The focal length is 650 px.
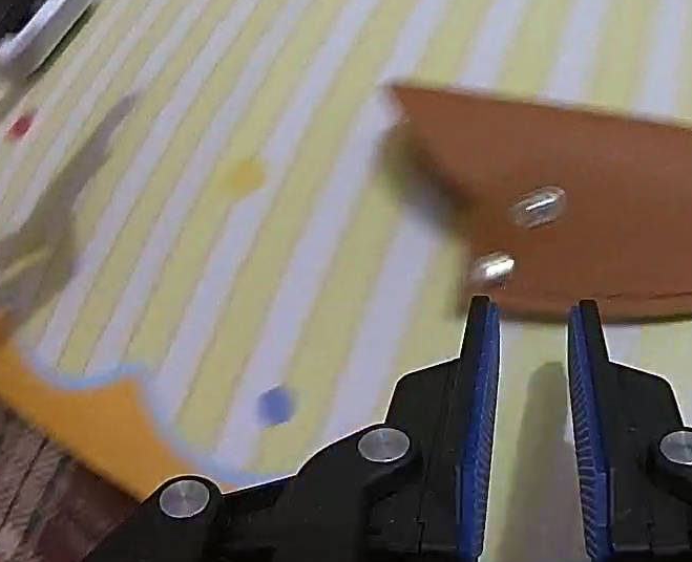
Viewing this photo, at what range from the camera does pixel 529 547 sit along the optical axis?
0.13 meters

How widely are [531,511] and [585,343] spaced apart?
4.9cm

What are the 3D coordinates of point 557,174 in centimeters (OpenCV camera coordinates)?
(4.9, -2.5, 14.5)

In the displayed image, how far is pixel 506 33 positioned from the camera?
0.19 metres

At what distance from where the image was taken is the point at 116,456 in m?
0.17

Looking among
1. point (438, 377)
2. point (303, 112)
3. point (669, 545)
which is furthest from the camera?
point (303, 112)

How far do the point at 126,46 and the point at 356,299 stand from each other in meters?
0.17

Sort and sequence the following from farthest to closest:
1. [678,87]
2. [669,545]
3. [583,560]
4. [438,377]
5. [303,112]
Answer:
1. [303,112]
2. [678,87]
3. [583,560]
4. [438,377]
5. [669,545]

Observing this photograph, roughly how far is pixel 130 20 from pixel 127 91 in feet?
0.16

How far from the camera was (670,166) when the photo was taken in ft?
0.45

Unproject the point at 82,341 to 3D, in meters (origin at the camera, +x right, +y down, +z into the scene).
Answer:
(-0.085, 0.022, 0.196)

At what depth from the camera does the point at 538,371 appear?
14.1 cm

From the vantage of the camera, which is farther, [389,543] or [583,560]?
[583,560]

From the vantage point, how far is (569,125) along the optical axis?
149mm

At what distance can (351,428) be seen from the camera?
153 millimetres

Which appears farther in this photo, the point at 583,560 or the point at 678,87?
the point at 678,87

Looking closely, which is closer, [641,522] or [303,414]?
[641,522]

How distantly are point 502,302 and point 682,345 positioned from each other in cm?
4.2

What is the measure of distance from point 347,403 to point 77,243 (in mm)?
119

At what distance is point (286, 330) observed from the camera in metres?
0.17

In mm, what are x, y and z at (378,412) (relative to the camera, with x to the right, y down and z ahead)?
(7, 31, 152)

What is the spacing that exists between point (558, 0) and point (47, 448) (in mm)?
229

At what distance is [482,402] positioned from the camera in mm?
91
